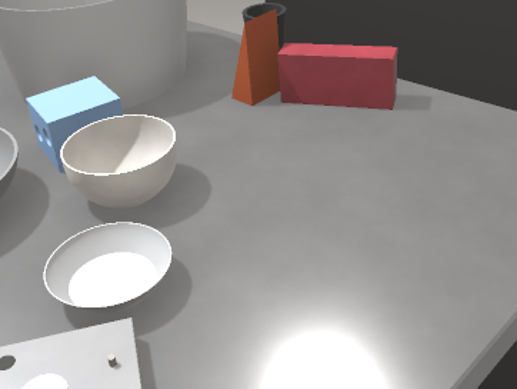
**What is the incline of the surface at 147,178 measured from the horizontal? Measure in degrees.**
About 83°.

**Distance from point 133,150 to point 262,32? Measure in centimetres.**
About 18.7 cm.

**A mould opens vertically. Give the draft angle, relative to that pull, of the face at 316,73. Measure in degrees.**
About 0°.

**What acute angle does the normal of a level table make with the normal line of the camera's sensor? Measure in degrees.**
About 55°.

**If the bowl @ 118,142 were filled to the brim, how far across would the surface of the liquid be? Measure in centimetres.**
About 9.8 cm.

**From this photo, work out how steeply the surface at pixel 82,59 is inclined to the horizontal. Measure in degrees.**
About 83°.

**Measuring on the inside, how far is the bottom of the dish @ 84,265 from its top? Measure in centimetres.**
About 1.9 cm.

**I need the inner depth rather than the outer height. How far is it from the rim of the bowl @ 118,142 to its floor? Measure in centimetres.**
About 4.9 cm.

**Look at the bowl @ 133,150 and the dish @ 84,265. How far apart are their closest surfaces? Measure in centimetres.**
About 3.2 cm.

